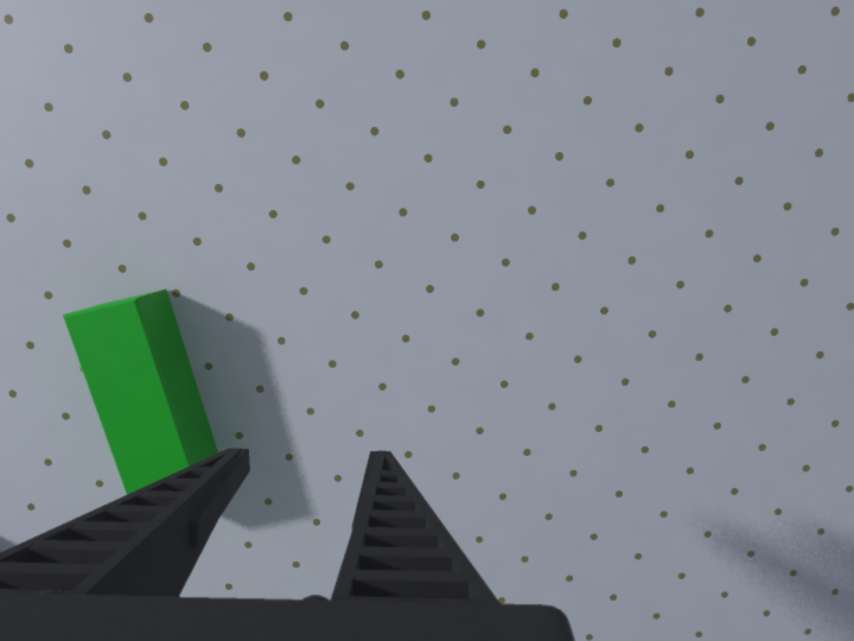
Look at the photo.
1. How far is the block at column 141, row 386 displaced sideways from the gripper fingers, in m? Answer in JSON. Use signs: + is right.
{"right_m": -0.090}
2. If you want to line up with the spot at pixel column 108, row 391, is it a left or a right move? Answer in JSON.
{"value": "left"}
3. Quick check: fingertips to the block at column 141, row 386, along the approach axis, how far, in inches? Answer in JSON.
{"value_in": 3.4}
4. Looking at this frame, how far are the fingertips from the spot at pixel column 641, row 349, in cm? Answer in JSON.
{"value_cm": 18.0}
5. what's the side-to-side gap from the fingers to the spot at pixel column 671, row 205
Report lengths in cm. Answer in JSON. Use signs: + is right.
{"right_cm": 13.9}
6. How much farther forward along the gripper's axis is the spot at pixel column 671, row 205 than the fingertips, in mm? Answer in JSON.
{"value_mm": 127}
